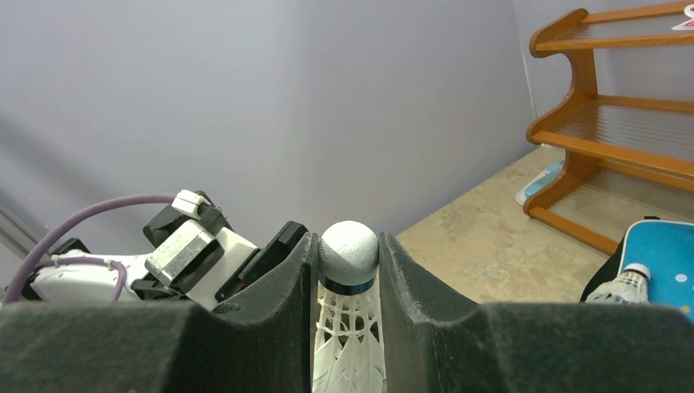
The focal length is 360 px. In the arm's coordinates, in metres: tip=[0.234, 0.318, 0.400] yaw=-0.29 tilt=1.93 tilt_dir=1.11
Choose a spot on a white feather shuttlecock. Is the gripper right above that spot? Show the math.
White feather shuttlecock: at (348, 255)
Where the gripper would land: (349, 238)
Gap right in the image: about 0.001 m
Gap up in the image: about -0.015 m
Image right, in the arm's axes = (cos(yaw), sin(yaw)) = (cos(-0.29), sin(-0.29)) = (0.958, -0.286)
Image up, in the arm's axes = (-sin(yaw), cos(yaw)) = (0.286, 0.958)
Move = gap right * image right + gap up * image up = 0.001 * (0.958, -0.286) + (-0.015) * (0.286, 0.958) = (-0.003, -0.015) m
Goal = tip + move = (0.234, 0.318) + (-0.003, -0.015) = (0.231, 0.303) m
Length of the move = sqrt((-0.003)^2 + (-0.015)^2) = 0.015 m
Lined up (within 0.02 m)? 0.015 < 0.02, so yes
